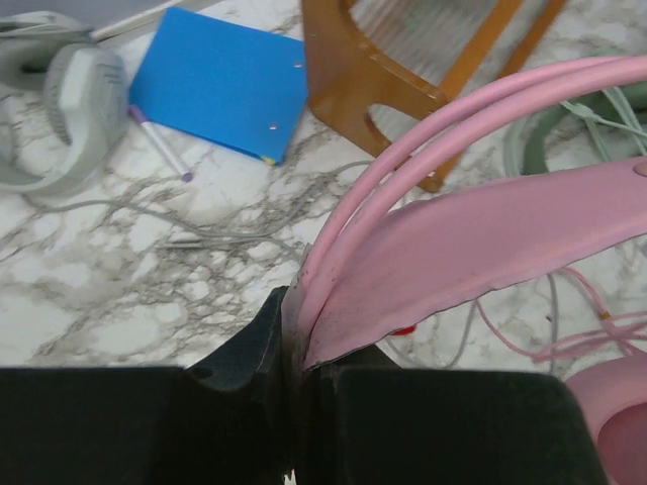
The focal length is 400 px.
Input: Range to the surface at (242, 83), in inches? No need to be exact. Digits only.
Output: 20
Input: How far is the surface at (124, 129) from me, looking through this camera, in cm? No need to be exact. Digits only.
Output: 49
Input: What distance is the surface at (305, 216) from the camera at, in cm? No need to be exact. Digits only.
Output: 49
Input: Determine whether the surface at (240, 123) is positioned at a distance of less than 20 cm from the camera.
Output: no
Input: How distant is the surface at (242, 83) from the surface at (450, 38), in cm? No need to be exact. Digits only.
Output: 28
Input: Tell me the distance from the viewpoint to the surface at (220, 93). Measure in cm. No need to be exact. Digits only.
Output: 50
